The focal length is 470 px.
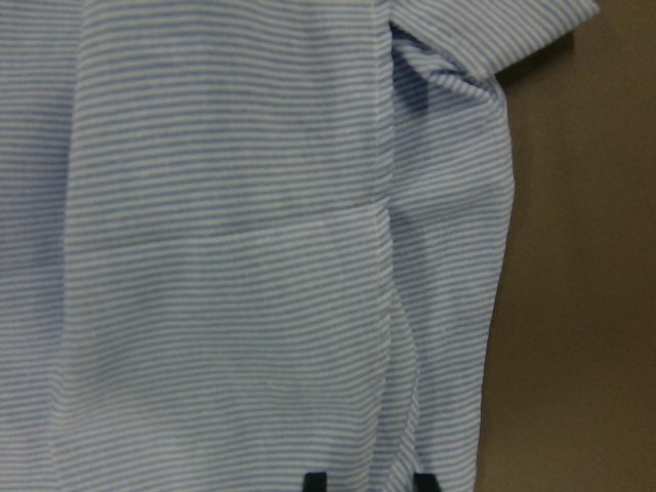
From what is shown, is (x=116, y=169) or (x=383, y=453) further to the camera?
(x=383, y=453)

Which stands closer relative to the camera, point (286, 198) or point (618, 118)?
point (286, 198)

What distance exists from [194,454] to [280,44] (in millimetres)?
129

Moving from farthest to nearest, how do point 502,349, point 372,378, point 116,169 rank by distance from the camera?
1. point 502,349
2. point 372,378
3. point 116,169

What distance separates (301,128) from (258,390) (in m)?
0.083

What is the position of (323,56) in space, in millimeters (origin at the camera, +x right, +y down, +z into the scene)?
(-2, -59, 148)

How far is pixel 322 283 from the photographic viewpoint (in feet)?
0.478

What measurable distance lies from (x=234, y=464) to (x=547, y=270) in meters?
0.127

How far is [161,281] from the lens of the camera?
13.8 cm

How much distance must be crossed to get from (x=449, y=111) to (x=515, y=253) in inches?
2.21

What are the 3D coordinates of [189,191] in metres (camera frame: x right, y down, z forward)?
(-0.039, -0.015, 0.133)

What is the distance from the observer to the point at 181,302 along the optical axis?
0.461ft

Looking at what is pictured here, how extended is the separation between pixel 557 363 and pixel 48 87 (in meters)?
0.196

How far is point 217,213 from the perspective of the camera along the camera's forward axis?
13.6 centimetres

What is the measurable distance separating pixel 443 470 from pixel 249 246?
10.4 centimetres

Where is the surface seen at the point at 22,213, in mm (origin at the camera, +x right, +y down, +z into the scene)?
(-98, -10, 151)

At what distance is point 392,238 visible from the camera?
0.165 m

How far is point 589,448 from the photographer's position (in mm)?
173

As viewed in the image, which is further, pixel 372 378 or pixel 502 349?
pixel 502 349

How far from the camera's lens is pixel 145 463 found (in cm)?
14.8

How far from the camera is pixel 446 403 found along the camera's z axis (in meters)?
0.168

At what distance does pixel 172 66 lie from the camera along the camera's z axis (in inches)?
5.11

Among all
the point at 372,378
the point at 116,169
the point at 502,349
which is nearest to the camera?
the point at 116,169
